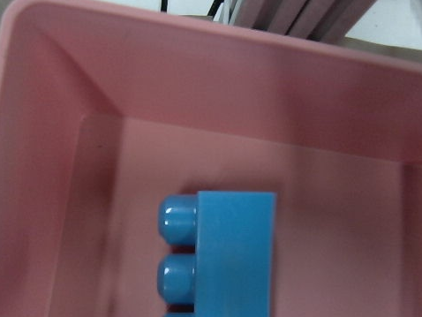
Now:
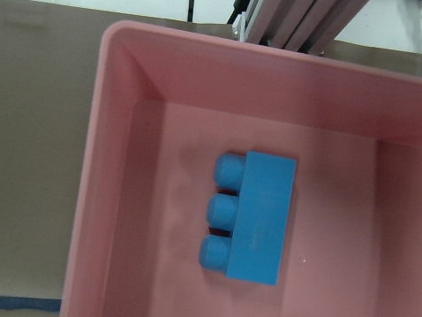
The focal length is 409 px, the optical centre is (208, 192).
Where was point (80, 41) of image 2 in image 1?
out of view
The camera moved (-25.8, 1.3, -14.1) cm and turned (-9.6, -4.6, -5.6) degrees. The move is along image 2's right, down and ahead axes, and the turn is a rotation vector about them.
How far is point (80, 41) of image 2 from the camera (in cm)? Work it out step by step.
In image 1: out of view, so can't triangulate
Depth ≈ 37.0 cm
